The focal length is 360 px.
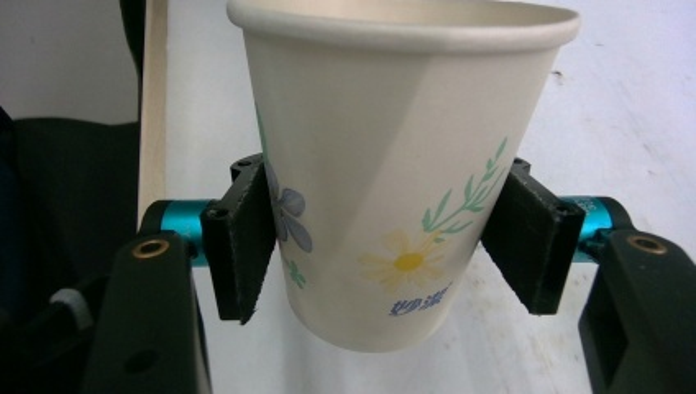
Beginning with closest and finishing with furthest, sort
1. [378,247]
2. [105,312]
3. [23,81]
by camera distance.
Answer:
[105,312] → [378,247] → [23,81]

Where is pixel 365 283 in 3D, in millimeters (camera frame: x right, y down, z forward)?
(4, 20, 82)

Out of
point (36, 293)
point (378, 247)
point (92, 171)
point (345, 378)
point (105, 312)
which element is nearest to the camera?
point (105, 312)

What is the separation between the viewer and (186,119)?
0.647 feet

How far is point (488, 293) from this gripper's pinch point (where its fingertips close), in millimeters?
97

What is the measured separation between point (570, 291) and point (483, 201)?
14.4 centimetres

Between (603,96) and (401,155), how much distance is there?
26.2 centimetres

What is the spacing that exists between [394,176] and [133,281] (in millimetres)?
47

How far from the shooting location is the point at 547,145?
0.729 ft

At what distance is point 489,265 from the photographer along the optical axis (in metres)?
0.181

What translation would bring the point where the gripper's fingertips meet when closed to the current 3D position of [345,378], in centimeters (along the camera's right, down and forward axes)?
(-1.0, 7.1, 3.9)

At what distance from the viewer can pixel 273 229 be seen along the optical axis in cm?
9.8

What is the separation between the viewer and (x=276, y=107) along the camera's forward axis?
0.065m

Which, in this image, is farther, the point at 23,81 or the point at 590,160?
the point at 23,81

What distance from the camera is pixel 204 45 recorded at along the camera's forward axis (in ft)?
0.728

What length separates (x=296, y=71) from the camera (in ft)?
0.186

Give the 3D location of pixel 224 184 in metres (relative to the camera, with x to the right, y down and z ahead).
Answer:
(-0.063, -0.006, 0.182)

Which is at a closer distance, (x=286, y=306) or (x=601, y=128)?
(x=286, y=306)

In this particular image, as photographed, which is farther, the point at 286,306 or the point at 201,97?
the point at 201,97

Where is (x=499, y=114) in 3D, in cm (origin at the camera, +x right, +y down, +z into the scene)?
(2.6, -1.4, 6.1)

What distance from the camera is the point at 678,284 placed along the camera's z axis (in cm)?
5.7

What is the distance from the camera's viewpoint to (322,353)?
0.507 ft

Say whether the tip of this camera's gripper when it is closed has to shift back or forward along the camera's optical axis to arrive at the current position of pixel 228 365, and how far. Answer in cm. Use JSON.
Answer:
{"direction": "forward", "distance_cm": 3.6}

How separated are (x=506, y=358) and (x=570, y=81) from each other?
0.649ft

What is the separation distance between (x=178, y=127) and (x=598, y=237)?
0.637 ft

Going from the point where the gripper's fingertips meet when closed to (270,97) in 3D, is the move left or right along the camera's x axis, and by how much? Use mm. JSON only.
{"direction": "left", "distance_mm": 23}

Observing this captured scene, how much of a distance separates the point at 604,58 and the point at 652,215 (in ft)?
0.427
